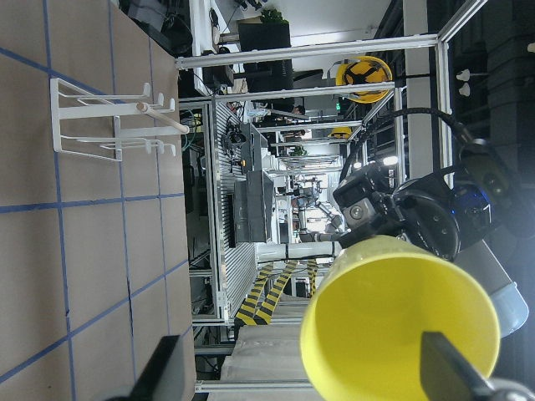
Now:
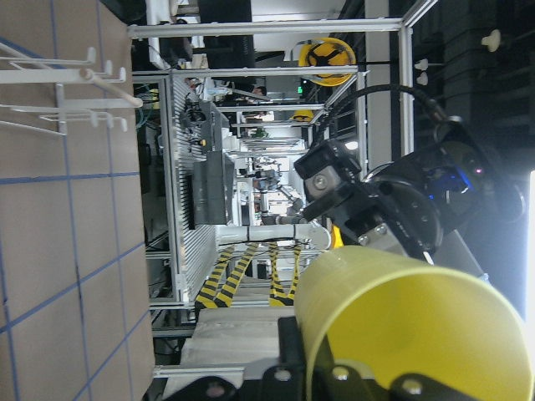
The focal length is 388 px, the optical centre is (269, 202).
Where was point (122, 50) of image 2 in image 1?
[170, 81]
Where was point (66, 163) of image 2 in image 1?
[121, 186]
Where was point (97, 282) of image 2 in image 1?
[146, 297]
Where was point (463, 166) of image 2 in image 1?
moved
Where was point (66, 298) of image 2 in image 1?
[118, 311]
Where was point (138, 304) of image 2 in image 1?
[182, 319]
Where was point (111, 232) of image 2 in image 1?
[159, 250]
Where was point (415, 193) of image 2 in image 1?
moved
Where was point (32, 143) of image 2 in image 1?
[93, 169]
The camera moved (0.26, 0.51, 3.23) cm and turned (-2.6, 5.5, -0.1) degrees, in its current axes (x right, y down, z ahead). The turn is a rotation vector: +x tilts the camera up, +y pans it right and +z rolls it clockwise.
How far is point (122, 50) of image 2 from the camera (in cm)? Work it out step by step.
In image 1: (170, 81)
Lens distortion: small
With the camera's turn undone = (170, 81) rotated by (2.6, -5.5, 0.1) degrees = (128, 57)
Shift in y = 57 − 50 = 7 px, too small to triangulate
Depth ≈ 95.0 cm
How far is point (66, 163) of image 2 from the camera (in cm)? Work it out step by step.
In image 1: (121, 186)
Lens distortion: small
With the camera's turn undone = (121, 186) rotated by (2.6, -5.5, 0.1) degrees = (76, 167)
Shift in x = 76 − 66 = 10 px
Pixels from centre = 76 − 269 = -193 px
Depth = (focal length × move right − pixels from centre × move ahead) ÷ shift = (388 × 0.26 − (-193) × 3.23) ÷ 10 = (100.88 − (-623.39)) ÷ 10 = 724.27 ÷ 10 = 72.4 cm
